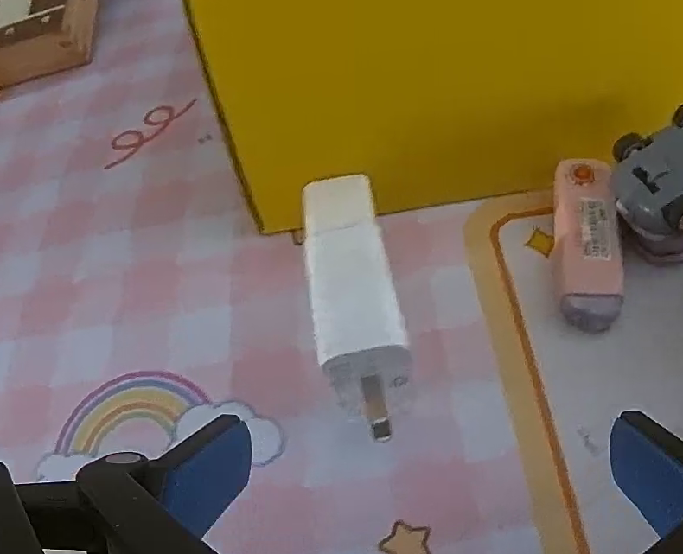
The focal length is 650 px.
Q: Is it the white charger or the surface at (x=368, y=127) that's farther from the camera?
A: the surface at (x=368, y=127)
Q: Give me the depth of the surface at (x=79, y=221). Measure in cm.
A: 30.5 cm
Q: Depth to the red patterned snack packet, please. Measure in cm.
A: red patterned snack packet not found
